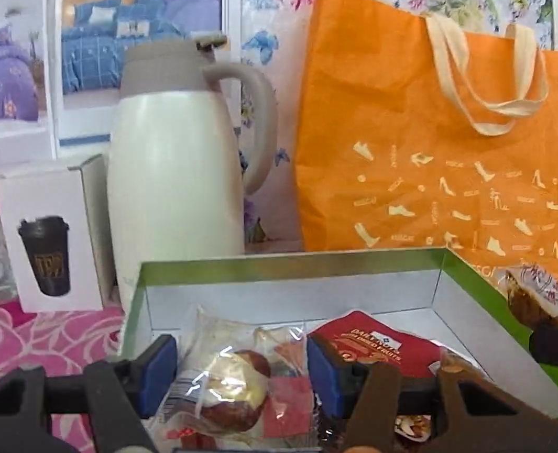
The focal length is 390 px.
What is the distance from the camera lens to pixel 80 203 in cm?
32.2

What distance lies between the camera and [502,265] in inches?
14.41

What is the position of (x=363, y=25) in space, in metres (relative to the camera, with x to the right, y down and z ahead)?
(0.086, -0.200, 0.347)

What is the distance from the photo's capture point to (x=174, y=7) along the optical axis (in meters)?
0.36

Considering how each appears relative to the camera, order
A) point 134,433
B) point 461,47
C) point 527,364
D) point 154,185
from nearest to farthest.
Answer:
1. point 134,433
2. point 527,364
3. point 154,185
4. point 461,47

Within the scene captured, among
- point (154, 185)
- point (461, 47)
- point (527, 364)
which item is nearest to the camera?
point (527, 364)

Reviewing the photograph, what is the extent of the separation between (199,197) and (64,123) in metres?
0.20

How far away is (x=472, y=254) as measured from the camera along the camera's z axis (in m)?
0.37

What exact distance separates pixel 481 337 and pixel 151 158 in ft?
1.04

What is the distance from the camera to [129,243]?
0.33 meters

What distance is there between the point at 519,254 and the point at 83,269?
45.1 cm

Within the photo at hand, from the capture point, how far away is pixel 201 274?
0.30 meters

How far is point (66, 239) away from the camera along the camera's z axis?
1.075 feet

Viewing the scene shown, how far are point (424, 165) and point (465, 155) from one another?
0.178 feet

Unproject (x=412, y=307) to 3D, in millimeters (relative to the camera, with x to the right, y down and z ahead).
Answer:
(131, 78, 360)

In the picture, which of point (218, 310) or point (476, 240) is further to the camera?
point (476, 240)

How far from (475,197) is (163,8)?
0.39 m

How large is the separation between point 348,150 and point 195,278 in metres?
0.19

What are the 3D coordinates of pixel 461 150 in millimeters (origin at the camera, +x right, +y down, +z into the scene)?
(198, -84, 384)

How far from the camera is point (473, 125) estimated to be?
1.181 feet

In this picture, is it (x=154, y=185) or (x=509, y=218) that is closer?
(x=154, y=185)

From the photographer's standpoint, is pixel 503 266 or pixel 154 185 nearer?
pixel 154 185

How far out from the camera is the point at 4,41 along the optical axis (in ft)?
1.06
